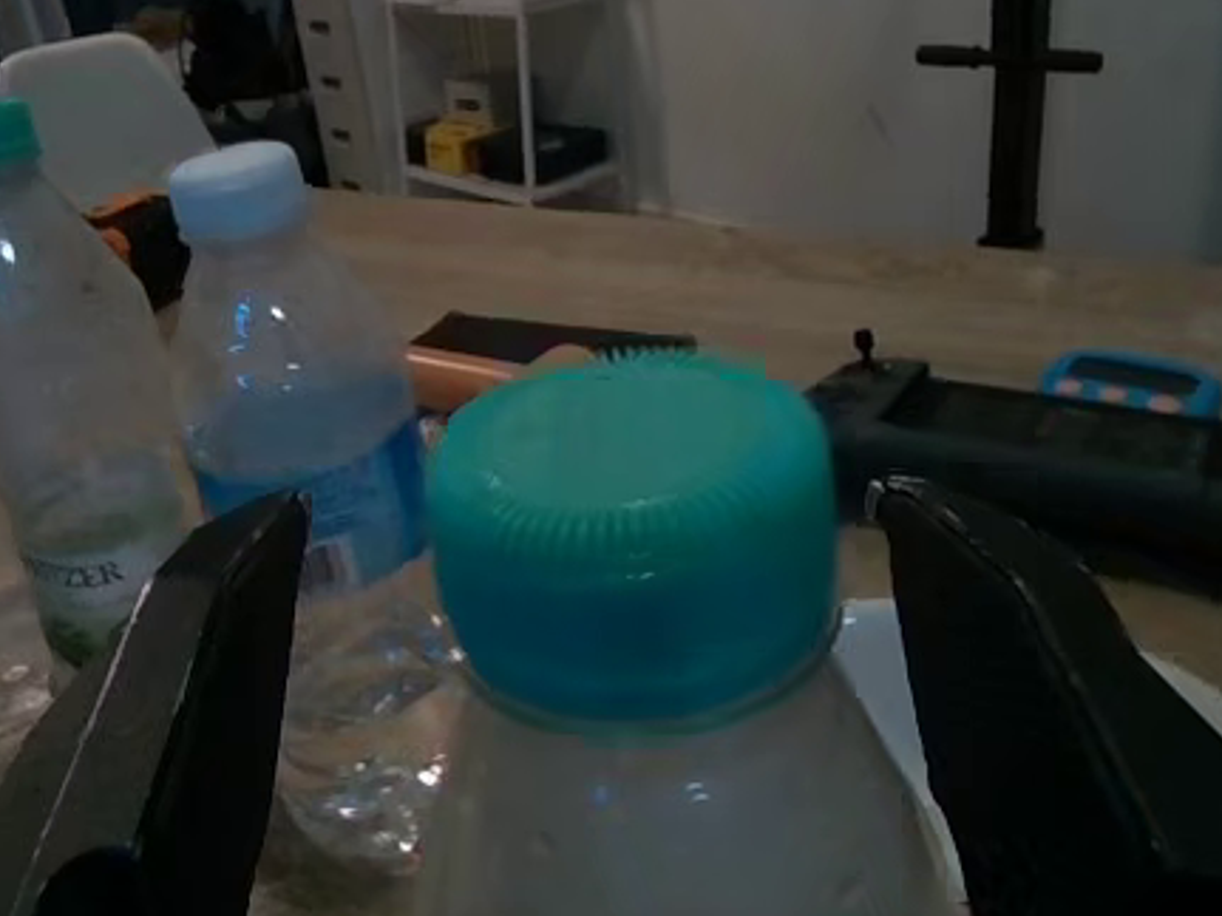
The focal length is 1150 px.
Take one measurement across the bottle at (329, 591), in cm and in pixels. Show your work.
Real span ≈ 18.6 cm
Opposite edges: (250, 143), (378, 866)
Apparent span = √((378 - 250)² + (866 - 143)²) = 734 px
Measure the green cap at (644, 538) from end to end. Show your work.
Real span ≈ 3.4 cm
Opposite edges: (438, 562), (835, 517)
Apparent span = √((835 - 438)² + (562 - 517)²) = 400 px
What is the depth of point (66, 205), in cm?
30.4
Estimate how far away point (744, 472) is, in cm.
9.3
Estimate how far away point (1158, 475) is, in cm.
39.3
